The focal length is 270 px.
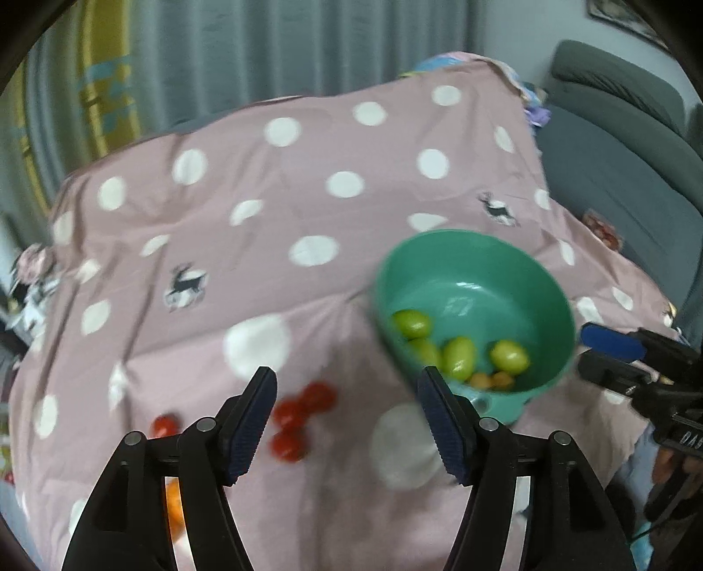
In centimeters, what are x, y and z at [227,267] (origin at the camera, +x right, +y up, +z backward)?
(-17.8, 4.7, -36.6)

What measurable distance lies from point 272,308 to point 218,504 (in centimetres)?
28.1

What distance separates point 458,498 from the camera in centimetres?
14.2

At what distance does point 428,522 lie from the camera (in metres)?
0.15

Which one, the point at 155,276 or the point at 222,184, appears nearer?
the point at 155,276

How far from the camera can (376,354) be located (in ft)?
0.79

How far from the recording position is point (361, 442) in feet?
0.68

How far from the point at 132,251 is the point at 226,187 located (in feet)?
0.77

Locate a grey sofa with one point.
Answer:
[615, 145]

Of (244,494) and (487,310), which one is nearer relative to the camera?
(244,494)

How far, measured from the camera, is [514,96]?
1.411 ft

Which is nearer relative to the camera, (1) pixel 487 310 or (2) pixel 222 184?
(1) pixel 487 310

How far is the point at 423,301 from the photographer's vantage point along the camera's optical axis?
0.31m

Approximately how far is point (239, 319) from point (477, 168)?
1.814ft

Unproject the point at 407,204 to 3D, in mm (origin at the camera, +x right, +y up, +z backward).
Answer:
(110, 181, -482)

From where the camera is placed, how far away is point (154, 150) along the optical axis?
1.216ft

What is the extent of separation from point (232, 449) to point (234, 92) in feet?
3.27

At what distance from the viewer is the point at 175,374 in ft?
0.76
